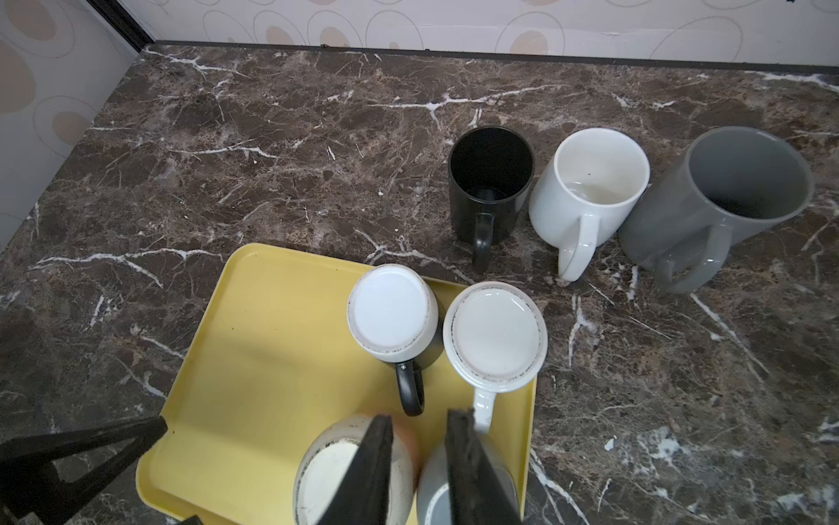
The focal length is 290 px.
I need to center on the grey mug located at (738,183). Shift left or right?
right

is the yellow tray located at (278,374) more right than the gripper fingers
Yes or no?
no

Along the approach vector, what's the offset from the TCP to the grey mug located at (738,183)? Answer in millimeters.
roughly 189mm

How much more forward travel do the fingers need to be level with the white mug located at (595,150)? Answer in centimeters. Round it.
roughly 25cm

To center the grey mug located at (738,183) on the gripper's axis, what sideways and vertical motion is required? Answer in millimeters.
280mm to the right / 29mm up

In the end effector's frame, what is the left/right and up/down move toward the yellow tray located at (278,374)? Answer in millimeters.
154mm to the left / 167mm down

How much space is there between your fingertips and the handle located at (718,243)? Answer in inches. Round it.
roughly 10in

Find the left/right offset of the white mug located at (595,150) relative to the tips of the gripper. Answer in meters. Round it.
0.18m to the right

